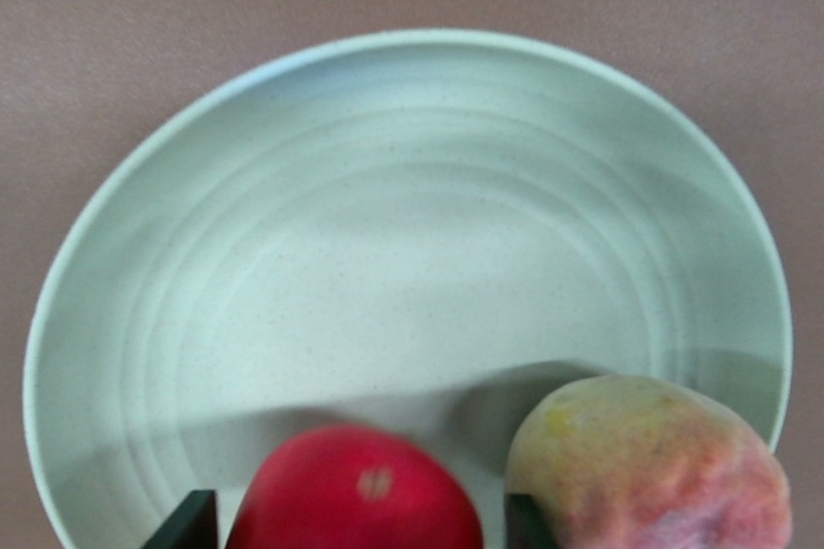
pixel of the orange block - Can't see any orange block.
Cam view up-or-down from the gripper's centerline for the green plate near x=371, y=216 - Up.
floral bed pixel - Floral bed not visible.
